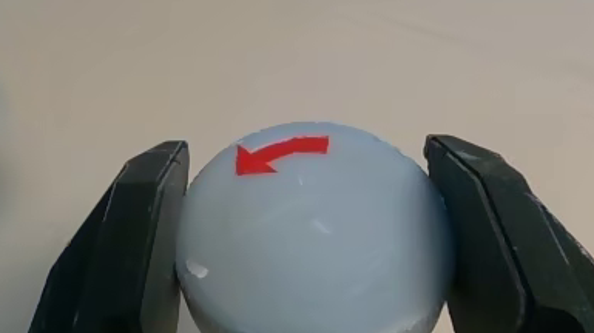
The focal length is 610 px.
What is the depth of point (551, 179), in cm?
33.5
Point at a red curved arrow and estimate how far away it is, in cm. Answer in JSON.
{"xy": [283, 153], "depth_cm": 11.5}
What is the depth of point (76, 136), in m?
0.36
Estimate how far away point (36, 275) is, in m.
0.28
